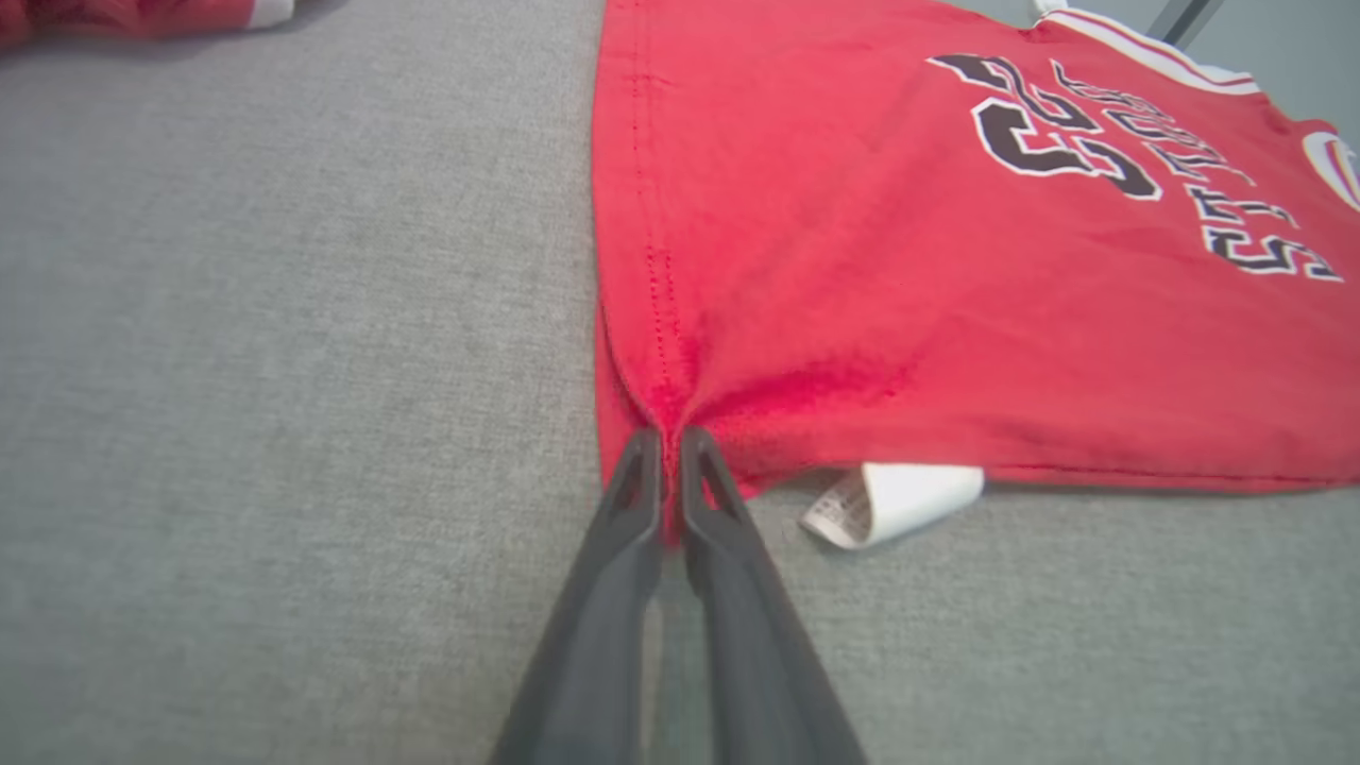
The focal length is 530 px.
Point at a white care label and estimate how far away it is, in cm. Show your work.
Pixel: (893, 499)
Edge pixels: (878, 463), (908, 534)
Span in the image = √((908 − 878)² + (534 − 463)²) = 77 px
Actual span ≈ 1.5 cm
Depth = focal length × actual span / span in the image = 530 × 1.5 / 77 = 10.3 cm
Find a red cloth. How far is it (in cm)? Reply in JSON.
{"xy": [680, 384], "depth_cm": 10.9}
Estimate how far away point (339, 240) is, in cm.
12.3
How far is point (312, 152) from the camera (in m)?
0.138
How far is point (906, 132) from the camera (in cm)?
17.3
